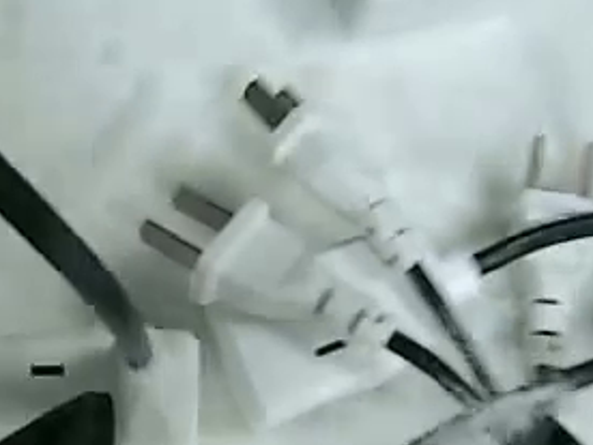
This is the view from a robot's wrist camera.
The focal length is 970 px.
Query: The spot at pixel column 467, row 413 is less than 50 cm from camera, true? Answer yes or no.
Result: Yes
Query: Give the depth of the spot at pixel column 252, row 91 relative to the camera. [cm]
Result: 23.1
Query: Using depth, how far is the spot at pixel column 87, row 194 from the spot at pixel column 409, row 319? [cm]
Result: 8.2
